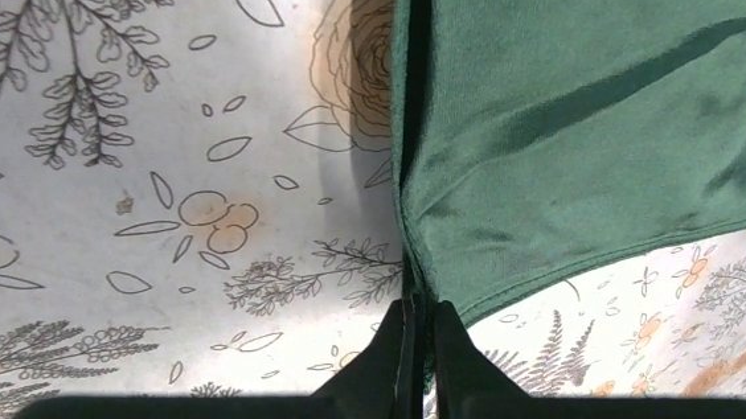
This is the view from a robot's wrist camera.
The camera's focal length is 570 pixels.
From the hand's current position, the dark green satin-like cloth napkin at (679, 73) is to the right.
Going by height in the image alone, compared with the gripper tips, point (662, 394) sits lower.
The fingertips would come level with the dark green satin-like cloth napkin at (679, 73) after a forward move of 0.05m.
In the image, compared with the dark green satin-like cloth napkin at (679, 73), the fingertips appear lower.
